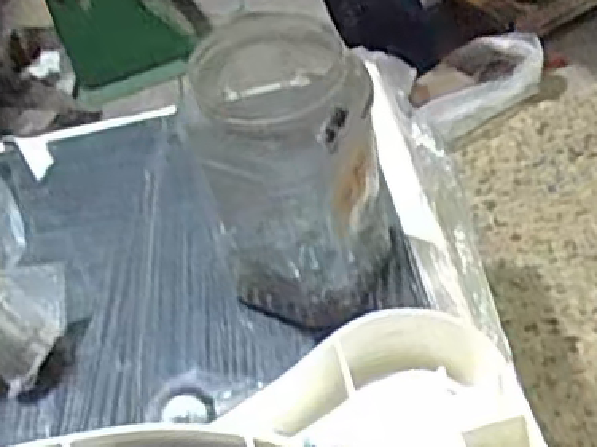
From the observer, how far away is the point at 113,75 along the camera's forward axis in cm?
215.6

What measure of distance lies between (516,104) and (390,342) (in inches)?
45.19

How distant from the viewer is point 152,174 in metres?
1.12

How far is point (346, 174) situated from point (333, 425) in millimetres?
245

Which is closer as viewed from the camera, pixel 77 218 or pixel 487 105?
pixel 77 218

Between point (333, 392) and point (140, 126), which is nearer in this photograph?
point (333, 392)

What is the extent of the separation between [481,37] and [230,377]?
121.5cm

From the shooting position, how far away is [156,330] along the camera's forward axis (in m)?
0.95

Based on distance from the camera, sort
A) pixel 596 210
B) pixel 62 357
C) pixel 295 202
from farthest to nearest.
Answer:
pixel 596 210 > pixel 62 357 > pixel 295 202

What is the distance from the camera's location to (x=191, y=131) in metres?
0.77

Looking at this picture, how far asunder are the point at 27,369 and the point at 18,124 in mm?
1368

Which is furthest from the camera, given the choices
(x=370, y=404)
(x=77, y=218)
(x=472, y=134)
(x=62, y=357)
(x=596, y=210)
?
(x=472, y=134)

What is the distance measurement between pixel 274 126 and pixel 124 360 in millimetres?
324

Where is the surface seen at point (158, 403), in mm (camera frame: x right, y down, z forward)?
(-125, 161, 811)

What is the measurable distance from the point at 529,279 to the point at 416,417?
0.84 metres

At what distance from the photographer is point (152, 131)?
118.1 centimetres

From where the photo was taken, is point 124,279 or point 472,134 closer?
point 124,279

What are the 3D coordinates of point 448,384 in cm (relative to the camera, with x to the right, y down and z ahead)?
(12.5, 13.4, 74.2)

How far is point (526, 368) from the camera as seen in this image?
135.2cm

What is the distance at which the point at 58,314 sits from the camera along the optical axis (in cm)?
93.4

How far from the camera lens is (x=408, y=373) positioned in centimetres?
74.7

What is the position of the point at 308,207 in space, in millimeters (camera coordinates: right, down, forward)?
(9, -15, 855)

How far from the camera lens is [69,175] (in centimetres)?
117.2
